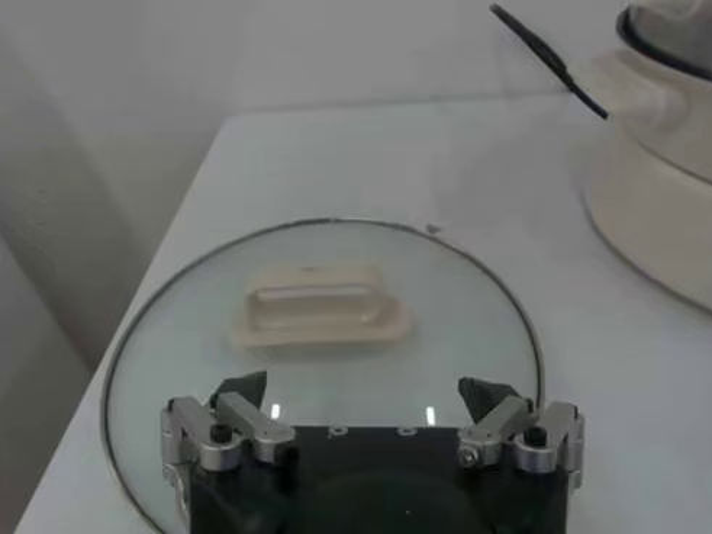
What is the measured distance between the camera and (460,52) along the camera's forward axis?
59.1 centimetres

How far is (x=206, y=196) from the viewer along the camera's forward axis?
485 mm

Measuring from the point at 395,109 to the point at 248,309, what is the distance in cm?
41.3

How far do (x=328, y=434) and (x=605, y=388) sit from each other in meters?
0.217

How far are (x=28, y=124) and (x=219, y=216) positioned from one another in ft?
1.258

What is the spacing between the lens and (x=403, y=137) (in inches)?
22.03

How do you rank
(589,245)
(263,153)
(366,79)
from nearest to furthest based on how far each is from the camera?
(589,245) < (263,153) < (366,79)

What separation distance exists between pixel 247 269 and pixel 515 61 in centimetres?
44.1

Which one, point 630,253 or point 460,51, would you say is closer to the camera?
point 630,253

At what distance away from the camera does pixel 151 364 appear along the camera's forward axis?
318mm

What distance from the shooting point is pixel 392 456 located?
148 millimetres

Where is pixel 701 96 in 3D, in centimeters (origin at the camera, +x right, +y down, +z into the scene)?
(19.9, -9.8, 28.0)

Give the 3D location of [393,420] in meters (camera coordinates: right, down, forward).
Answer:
(0.022, 0.090, 0.282)

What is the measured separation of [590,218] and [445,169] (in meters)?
0.148

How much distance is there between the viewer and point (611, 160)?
1.242 feet

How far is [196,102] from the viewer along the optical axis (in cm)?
61.7

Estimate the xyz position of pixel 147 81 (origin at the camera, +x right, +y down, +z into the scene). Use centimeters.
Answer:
(-26.7, -23.6, 59.8)

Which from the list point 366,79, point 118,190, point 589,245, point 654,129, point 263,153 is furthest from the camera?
point 118,190

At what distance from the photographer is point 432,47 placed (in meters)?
0.586

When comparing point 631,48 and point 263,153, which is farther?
point 263,153

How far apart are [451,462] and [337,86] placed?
1.816 feet

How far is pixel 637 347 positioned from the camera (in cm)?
32.2

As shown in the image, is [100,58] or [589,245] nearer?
[589,245]
